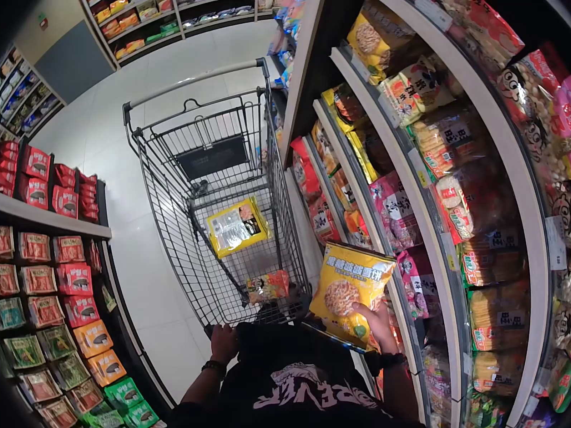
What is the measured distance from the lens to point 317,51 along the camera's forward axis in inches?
20.70

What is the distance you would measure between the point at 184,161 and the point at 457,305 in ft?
3.205

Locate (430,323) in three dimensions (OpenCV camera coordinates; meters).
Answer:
(0.525, 0.410, 0.604)

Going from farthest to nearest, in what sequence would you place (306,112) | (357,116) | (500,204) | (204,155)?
(306,112), (204,155), (357,116), (500,204)

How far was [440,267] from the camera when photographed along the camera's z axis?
1.336 ft

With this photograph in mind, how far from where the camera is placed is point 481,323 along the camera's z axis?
12.96 inches

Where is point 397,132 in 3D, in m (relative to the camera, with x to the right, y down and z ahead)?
(0.267, -0.197, 0.451)

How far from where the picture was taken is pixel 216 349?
0.542 metres

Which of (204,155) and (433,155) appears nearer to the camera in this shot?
(433,155)

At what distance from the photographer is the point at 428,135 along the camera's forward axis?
0.390 meters

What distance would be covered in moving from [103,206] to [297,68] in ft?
5.286

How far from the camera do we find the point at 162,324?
1975mm

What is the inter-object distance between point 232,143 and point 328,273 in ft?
1.842

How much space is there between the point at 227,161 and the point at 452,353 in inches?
39.56

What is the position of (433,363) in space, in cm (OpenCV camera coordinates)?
(51.7, 54.3, 51.3)

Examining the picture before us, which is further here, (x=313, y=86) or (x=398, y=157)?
(x=313, y=86)

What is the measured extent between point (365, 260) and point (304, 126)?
70.8 centimetres

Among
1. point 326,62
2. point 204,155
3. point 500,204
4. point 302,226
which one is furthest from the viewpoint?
point 302,226

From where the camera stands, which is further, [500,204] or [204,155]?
[204,155]

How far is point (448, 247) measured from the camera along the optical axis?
0.403 meters

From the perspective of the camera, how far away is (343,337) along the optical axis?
0.469 meters

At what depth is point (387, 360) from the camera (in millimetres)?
371

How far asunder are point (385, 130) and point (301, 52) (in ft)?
1.220
